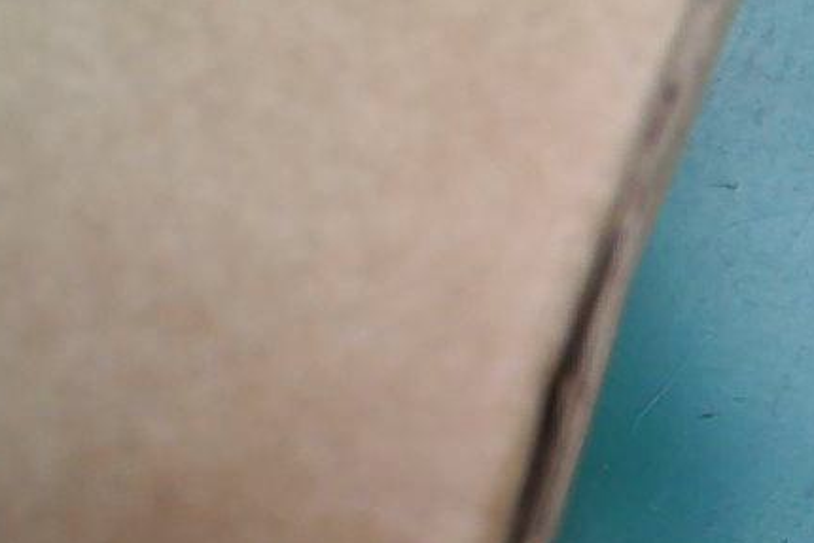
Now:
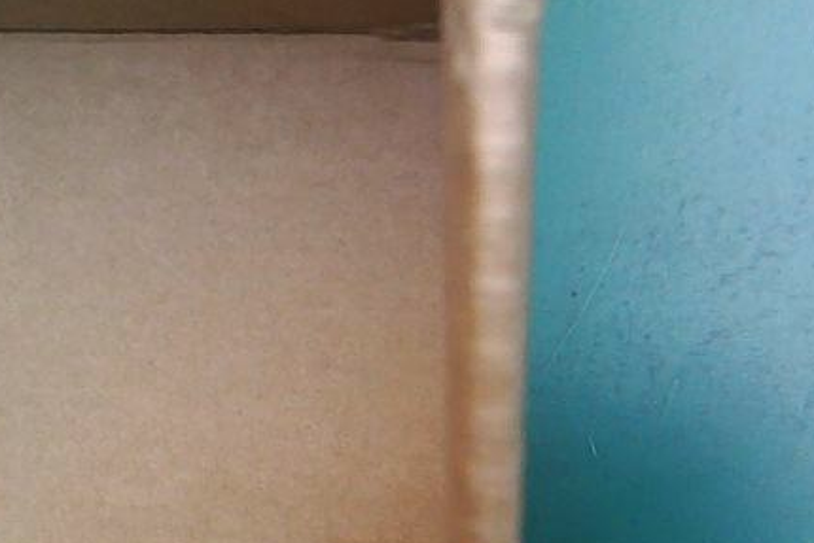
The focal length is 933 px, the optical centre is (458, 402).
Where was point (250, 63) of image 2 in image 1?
out of view
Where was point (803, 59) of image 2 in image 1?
out of view
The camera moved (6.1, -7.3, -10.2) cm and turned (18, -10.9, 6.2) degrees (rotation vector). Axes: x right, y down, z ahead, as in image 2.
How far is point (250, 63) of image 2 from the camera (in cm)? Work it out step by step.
In image 1: out of view, so can't triangulate
Estimated depth ≈ 16.9 cm
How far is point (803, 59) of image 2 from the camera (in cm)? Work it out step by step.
In image 1: out of view, so can't triangulate
Estimated depth ≈ 32.3 cm
